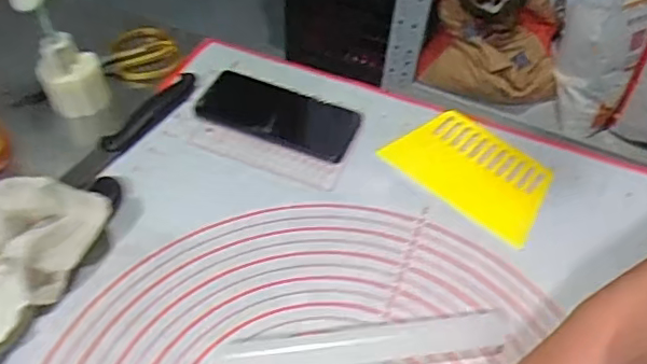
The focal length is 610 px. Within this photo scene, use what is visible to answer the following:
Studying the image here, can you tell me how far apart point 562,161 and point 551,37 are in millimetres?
1189

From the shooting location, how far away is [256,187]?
1.883ft

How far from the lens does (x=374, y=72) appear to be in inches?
70.27

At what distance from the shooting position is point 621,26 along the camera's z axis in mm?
1370

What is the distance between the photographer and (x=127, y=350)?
46.7 centimetres

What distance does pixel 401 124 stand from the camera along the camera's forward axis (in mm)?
642

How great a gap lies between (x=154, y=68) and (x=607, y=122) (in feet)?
3.979

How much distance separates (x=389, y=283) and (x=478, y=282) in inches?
2.98

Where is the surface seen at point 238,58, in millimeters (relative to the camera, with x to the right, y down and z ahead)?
(-95, -139, 684)

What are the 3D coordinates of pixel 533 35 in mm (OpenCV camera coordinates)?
(560, -393, 1622)

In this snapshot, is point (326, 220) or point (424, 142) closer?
point (326, 220)

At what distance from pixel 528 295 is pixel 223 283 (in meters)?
0.256

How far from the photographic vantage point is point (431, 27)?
4.886ft

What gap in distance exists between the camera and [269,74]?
660 millimetres

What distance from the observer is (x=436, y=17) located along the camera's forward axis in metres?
1.462

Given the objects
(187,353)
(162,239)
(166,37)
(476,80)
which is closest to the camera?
(187,353)

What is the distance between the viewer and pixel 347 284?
516 mm

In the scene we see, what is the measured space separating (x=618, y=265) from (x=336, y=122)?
0.298 metres

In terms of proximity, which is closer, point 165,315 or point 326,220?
point 165,315

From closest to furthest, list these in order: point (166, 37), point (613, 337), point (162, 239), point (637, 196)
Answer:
point (613, 337)
point (162, 239)
point (637, 196)
point (166, 37)

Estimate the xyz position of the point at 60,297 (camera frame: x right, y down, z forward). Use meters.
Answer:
(-0.212, 0.093, 0.490)

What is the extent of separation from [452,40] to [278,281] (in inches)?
44.86
